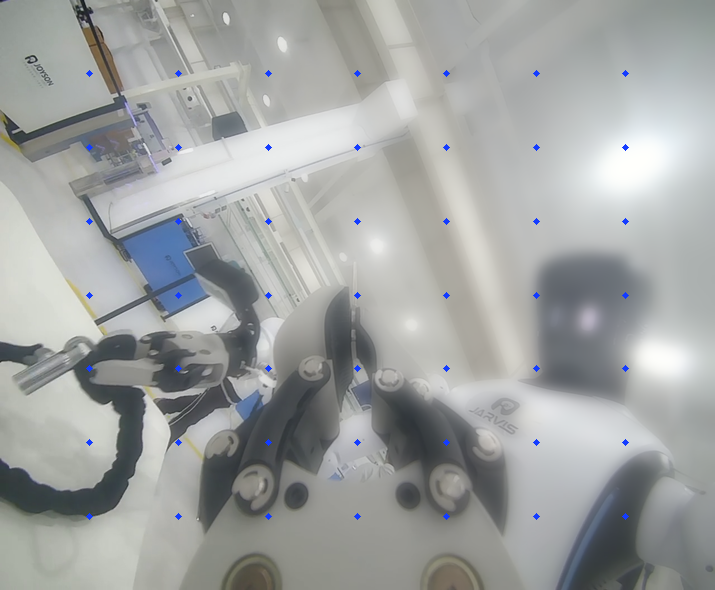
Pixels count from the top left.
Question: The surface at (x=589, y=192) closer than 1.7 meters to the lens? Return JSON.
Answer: {"value": false}

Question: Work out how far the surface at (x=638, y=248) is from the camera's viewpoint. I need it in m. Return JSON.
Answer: {"value_m": 3.23}

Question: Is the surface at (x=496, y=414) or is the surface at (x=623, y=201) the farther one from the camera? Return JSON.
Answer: {"value": "surface at (x=623, y=201)"}

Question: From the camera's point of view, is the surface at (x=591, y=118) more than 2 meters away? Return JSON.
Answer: {"value": true}

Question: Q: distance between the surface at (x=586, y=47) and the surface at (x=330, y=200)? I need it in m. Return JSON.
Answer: {"value_m": 4.38}

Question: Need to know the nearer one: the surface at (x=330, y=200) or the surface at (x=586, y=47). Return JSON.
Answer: {"value": "surface at (x=586, y=47)"}

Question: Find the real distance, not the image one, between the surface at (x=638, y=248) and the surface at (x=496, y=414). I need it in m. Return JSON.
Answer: {"value_m": 4.66}

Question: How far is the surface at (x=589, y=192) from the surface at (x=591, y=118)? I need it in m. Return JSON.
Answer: {"value_m": 0.90}

